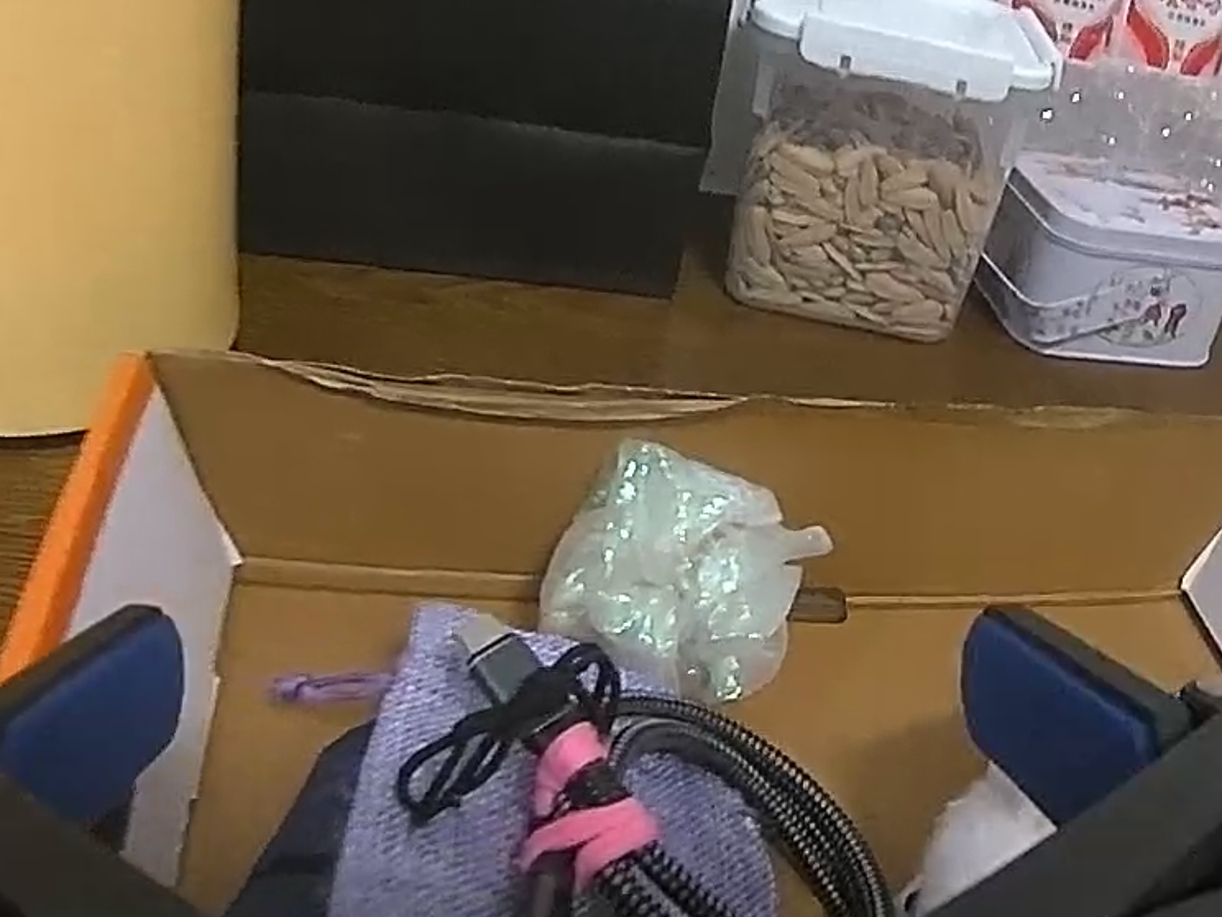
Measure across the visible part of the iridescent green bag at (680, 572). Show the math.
Physical span ≈ 5.6 cm
Opposite edges: (570, 524), (788, 619)
Apparent span = √((788 − 570)² + (619 − 524)²) = 238 px
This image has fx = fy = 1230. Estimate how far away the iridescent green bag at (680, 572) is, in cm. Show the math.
Distance from the camera = focal length × physical span ÷ apparent span = 1230 × 5.6 ÷ 238 = 28.9 cm
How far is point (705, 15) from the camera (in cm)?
43.7
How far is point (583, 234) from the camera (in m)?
0.477
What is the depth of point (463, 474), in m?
0.304
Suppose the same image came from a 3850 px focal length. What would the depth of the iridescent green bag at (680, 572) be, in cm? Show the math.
Distance from the camera = focal length × physical span ÷ apparent span = 3850 × 5.6 ÷ 238 = 90.6 cm
